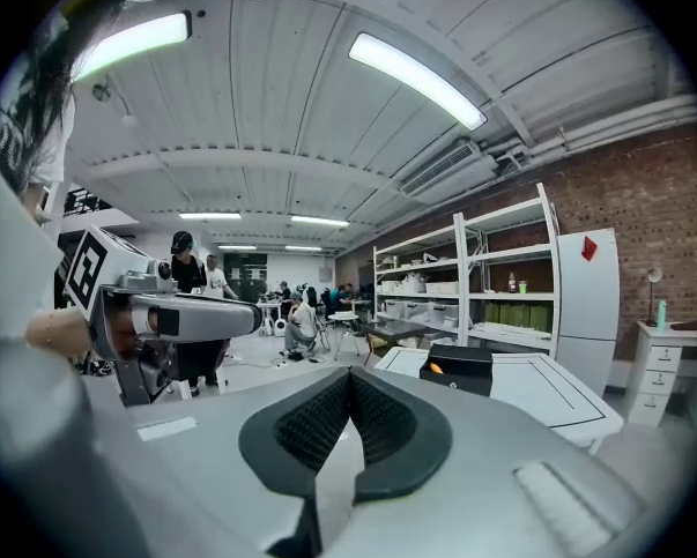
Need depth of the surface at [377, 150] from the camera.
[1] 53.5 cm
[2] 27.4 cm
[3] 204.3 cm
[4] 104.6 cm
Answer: [3]
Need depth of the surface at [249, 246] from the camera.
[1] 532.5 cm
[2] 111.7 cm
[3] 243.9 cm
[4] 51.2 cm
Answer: [1]
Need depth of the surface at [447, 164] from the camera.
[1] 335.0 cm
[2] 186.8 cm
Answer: [2]
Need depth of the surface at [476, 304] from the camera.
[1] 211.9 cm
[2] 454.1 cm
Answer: [1]
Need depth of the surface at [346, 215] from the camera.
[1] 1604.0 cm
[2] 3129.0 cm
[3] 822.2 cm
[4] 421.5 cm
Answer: [4]
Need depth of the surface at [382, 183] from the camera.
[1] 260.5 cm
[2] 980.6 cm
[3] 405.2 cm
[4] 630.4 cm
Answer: [1]
